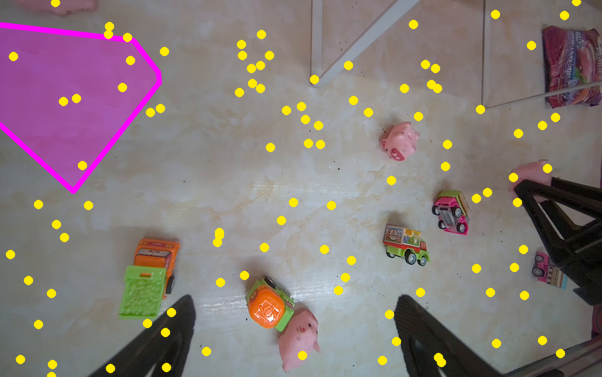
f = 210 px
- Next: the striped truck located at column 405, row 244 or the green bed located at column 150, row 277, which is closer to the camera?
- The nearer one is the green bed.
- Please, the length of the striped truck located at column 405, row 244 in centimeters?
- close to 5.2 centimeters
